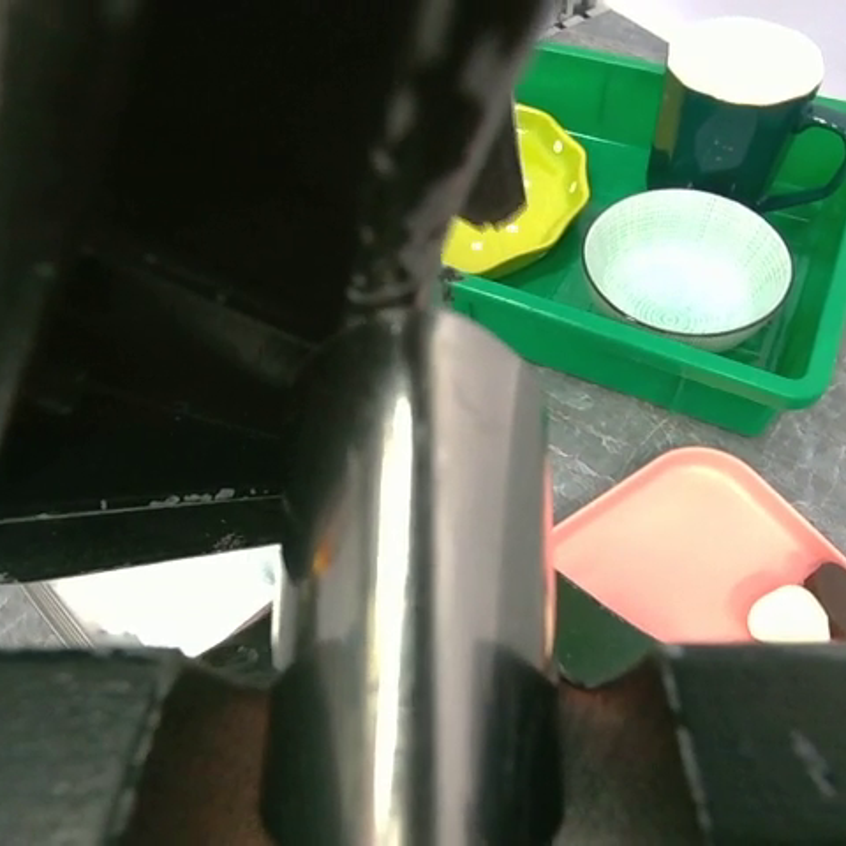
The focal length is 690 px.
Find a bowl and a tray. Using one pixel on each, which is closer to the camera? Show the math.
Bowl: pixel (688, 265), depth ≈ 40.5 cm
Tray: pixel (601, 96), depth ≈ 49.7 cm
Depths: 40.5 < 49.7
Answer: bowl
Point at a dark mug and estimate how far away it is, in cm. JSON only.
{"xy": [742, 83], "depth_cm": 37.1}
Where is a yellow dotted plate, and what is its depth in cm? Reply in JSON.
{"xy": [554, 163], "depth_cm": 49.2}
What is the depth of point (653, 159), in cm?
43.1
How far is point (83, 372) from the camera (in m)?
0.061
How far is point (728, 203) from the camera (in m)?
0.394
